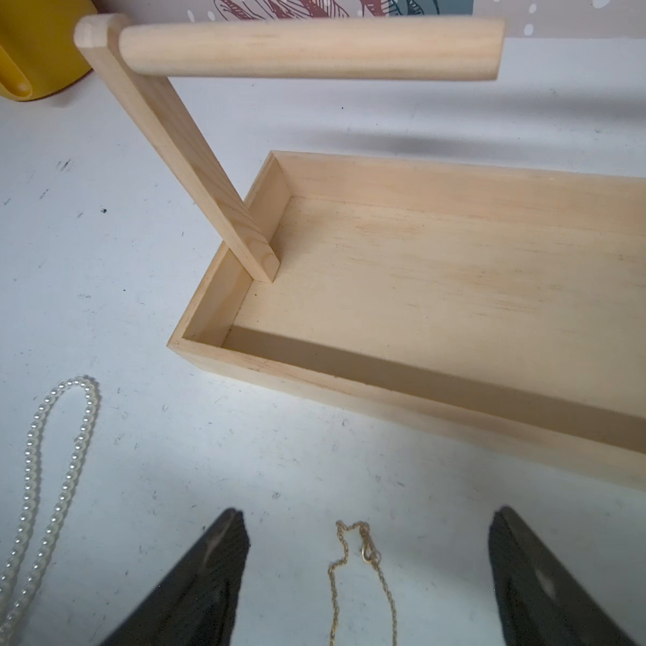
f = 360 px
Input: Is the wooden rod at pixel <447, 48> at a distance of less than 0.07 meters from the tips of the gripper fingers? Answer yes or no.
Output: no
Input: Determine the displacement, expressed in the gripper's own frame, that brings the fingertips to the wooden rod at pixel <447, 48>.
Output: right by 0.022 meters / up by 0.106 meters / forward by 0.062 meters
